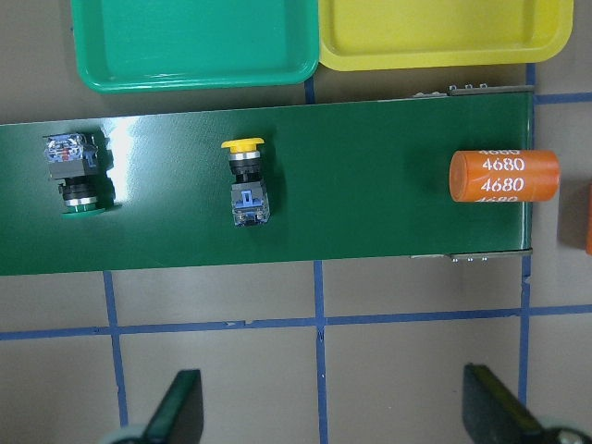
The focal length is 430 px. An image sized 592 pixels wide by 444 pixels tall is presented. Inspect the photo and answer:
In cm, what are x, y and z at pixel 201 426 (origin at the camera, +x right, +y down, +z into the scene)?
(-3.3, 6.9, 14.5)

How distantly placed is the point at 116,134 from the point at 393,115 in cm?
26.5

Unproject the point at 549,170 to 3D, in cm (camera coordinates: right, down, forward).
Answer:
(21.5, -4.4, 36.6)

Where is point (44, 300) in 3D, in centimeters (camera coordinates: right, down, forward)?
(-30.1, 9.3, 51.0)

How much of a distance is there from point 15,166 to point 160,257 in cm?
16.7

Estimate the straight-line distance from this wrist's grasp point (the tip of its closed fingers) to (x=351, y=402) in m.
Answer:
0.403

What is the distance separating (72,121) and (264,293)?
26.9 cm

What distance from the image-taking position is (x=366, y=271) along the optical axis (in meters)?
0.497

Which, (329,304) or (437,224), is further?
(329,304)

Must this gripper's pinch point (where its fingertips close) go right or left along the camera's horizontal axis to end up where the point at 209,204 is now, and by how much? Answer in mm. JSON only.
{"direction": "left", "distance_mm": 98}

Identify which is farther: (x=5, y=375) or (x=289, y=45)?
(x=5, y=375)

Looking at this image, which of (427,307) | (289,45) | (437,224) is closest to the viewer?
(437,224)

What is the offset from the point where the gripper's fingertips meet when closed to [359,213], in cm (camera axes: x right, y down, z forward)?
(4.8, -6.6, 25.6)

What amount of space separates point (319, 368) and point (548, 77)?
0.415 m

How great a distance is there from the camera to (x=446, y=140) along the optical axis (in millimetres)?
405

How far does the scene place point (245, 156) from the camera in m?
0.388

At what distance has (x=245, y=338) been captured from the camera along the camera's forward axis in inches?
20.20

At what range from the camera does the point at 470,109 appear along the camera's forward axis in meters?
0.400

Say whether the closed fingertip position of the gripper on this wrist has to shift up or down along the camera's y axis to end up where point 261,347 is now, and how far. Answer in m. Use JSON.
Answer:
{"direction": "down", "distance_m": 0.092}

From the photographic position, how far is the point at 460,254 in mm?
417

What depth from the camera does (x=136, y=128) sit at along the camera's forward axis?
16.20 inches

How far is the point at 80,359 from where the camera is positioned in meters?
0.522

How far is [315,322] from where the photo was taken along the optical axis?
0.507 meters

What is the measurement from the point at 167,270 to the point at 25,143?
0.194 meters

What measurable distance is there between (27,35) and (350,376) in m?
0.530

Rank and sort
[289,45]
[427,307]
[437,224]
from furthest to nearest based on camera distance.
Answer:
[427,307]
[289,45]
[437,224]
